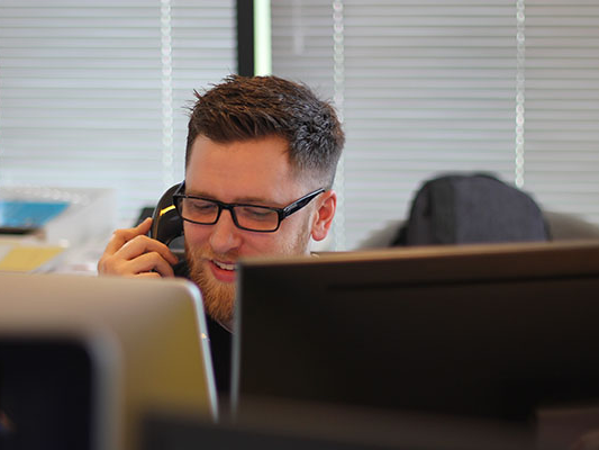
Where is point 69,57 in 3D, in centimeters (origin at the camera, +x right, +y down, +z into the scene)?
(-84, -61, 307)

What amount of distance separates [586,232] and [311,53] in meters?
1.18

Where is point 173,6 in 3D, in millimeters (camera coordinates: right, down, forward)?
(-455, -790, 3049)

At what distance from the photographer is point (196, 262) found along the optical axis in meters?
1.59

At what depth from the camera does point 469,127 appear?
3116 millimetres

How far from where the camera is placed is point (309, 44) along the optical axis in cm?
311

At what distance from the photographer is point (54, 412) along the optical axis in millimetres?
639

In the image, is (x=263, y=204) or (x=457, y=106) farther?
(x=457, y=106)

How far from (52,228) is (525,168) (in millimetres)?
1702

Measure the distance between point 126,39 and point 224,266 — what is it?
5.75ft

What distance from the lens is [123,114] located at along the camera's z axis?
3.11 metres

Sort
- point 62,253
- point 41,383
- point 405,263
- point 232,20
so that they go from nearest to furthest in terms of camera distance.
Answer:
point 41,383
point 405,263
point 62,253
point 232,20

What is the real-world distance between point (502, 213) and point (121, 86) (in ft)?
4.87

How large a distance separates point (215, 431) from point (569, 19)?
9.43ft

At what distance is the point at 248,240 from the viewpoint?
156 centimetres

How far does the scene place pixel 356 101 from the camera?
10.2ft

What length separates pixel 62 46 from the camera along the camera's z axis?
3073 mm

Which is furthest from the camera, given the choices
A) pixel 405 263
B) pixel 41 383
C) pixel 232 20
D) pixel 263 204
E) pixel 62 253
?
pixel 232 20

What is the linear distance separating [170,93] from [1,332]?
8.46 ft

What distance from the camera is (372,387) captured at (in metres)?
0.83

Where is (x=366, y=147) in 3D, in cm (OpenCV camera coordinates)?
(25, -28, 313)

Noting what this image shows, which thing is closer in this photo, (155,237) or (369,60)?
(155,237)

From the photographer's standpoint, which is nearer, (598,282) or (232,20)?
(598,282)
